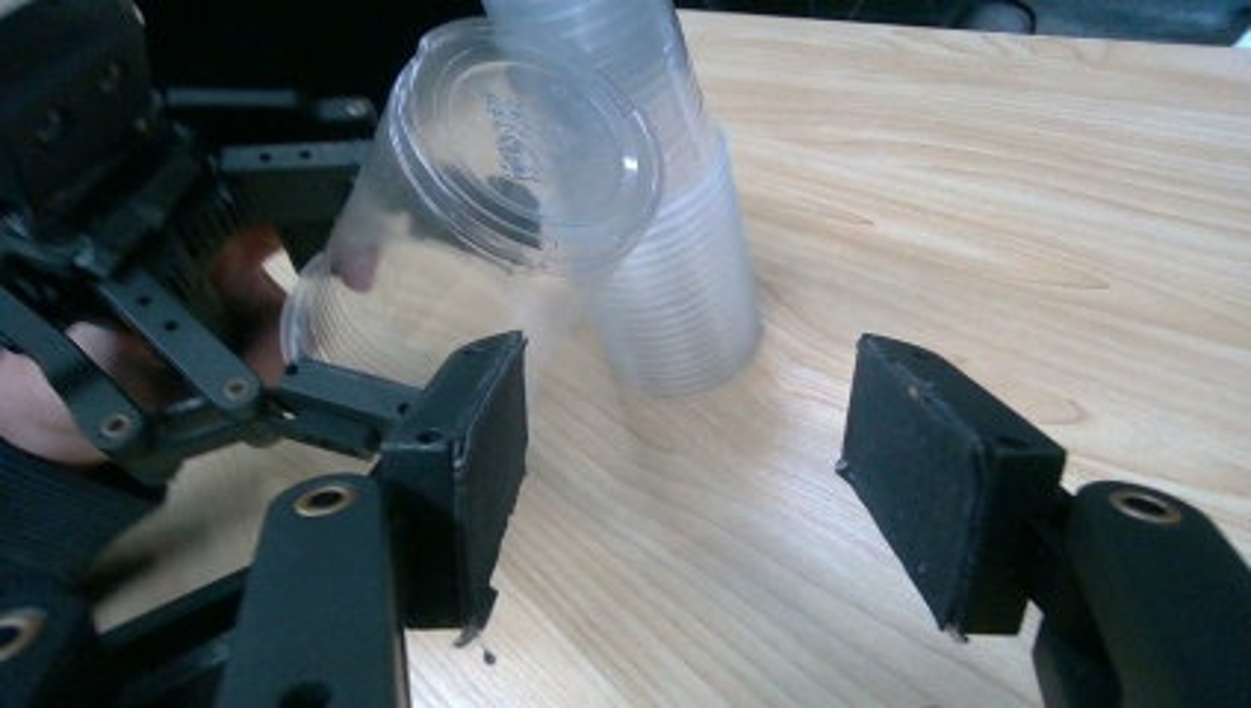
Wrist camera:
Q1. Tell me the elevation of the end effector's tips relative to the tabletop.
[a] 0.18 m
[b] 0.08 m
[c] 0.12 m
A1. [c]

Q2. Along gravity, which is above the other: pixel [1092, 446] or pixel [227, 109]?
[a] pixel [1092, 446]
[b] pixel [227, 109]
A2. [b]

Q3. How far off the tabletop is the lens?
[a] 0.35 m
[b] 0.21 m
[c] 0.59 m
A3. [b]

